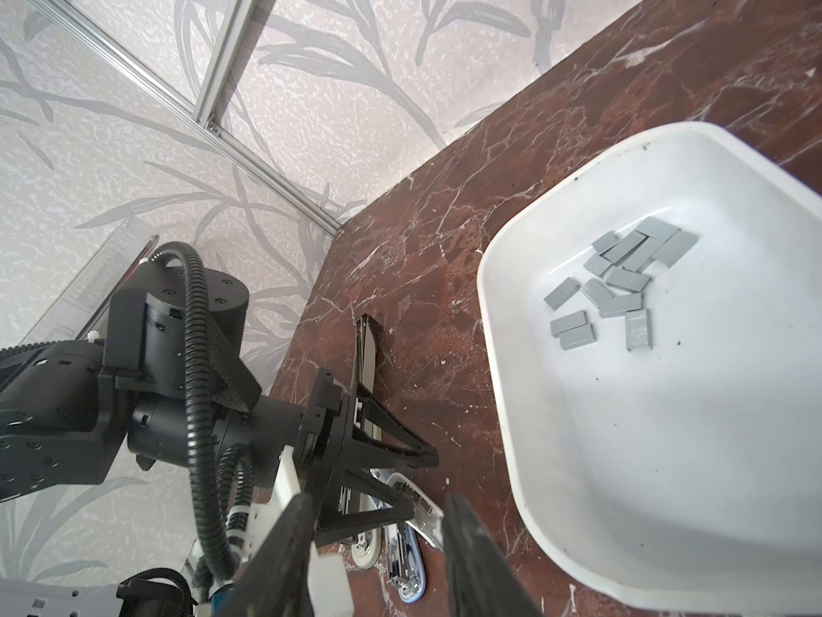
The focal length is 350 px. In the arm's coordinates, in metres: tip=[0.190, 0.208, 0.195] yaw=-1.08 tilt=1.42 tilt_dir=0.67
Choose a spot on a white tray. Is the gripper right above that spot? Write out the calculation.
White tray: at (691, 455)
Going straight down, the gripper lands at: (586, 590)
Gap right in the image ≈ 0.054 m
Gap up in the image ≈ 0.055 m
Image right, in the arm's axes = (cos(yaw), sin(yaw)) = (cos(-1.08), sin(-1.08)) = (0.471, -0.882)
Image up, in the arm's axes = (-sin(yaw), cos(yaw)) = (0.882, 0.471)
Move = gap right × image right + gap up × image up = 0.054 × (0.471, -0.882) + 0.055 × (0.882, 0.471) = (0.074, -0.022) m
Goal = tip + move = (0.190, 0.208) + (0.074, -0.022) = (0.264, 0.186) m
Length of the move = √(0.074² + (-0.022)²) = 0.077 m
Lined up (within 0.02 m)? 0.077 ≥ 0.02, so no
